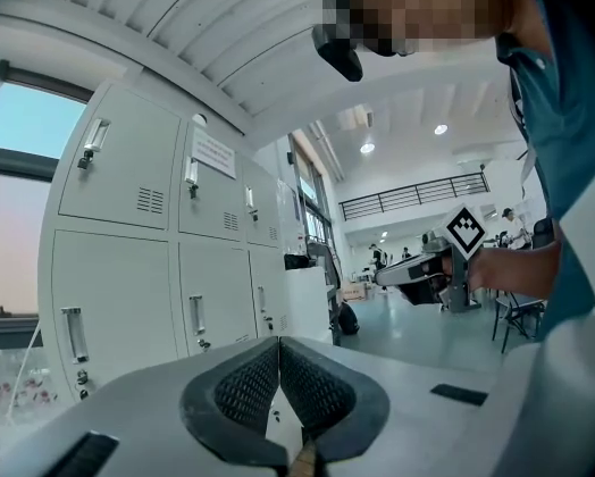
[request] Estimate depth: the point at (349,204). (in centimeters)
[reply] 745 cm
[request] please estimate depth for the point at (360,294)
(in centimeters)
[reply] 476 cm
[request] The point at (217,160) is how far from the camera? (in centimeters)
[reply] 63 cm
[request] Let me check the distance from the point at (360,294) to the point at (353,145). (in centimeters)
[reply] 575 cm
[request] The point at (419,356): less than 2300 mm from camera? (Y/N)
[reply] Y
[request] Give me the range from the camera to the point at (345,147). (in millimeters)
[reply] 6604 mm
